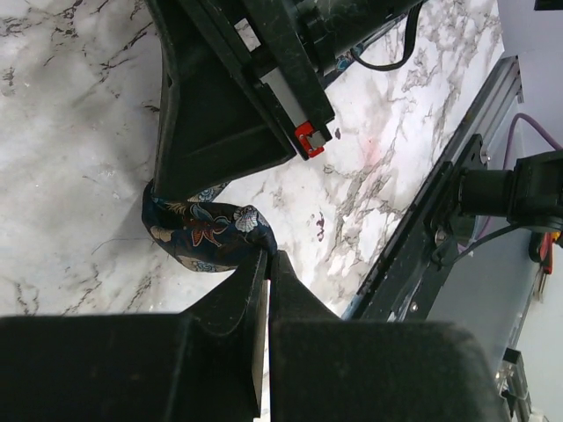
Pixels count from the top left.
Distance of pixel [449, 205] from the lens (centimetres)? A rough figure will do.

around 45cm

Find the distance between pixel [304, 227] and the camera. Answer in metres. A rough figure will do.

around 0.28m

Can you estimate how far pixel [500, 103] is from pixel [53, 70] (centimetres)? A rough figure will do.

around 64cm

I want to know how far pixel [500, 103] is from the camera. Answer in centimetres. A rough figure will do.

around 57cm

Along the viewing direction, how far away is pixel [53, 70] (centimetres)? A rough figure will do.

around 16cm

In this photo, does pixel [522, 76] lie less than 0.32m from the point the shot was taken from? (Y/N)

N

